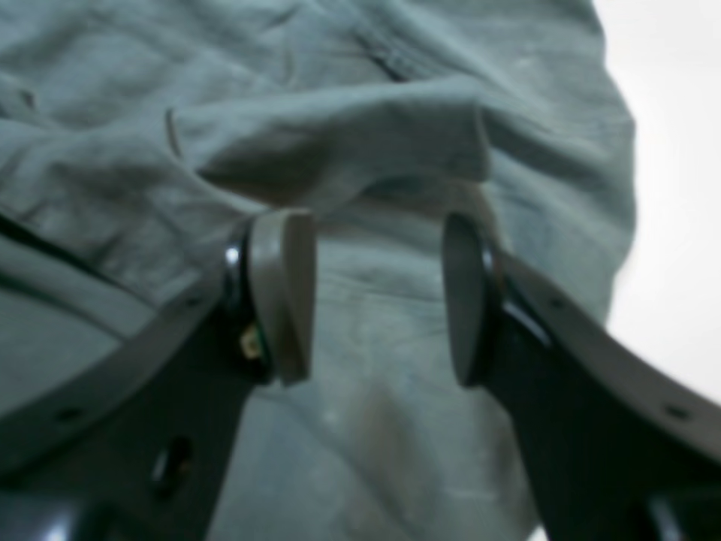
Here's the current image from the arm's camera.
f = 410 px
[request] Estimate the camera's range to the surface at (598,87).
[reply] approx. 20.4 cm
[request] In this picture, how far from the camera is the surface at (338,476)?
[reply] approx. 18.4 cm
[request] What's the z-distance of the surface at (616,260) from the camera?
[reply] approx. 19.7 cm
[request] Camera distance of the surface at (622,479)?
[reply] approx. 5.5 cm
[request] What's the camera's distance to the surface at (438,419)?
[reply] approx. 18.7 cm
